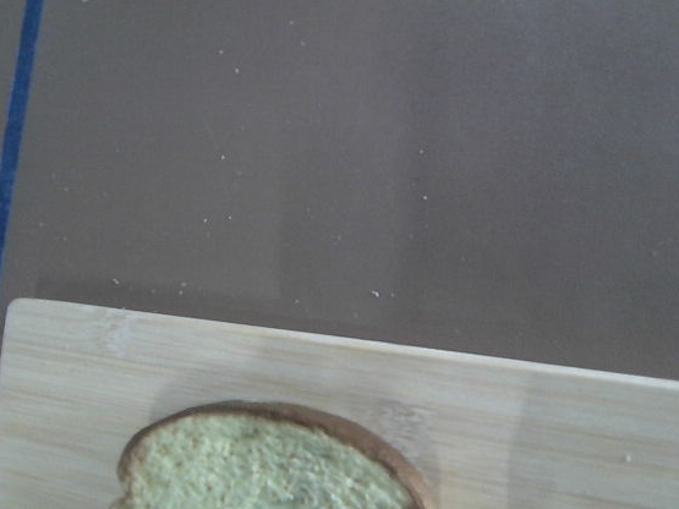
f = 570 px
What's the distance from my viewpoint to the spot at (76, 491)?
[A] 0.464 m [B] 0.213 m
[B]
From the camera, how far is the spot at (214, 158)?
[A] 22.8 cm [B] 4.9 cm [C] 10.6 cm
[A]
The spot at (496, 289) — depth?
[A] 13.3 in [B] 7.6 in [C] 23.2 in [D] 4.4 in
[B]
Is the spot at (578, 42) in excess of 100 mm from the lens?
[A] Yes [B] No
[A]
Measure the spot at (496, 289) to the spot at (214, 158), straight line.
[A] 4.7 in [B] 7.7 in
[A]
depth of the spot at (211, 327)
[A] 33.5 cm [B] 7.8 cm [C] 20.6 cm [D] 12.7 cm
[C]
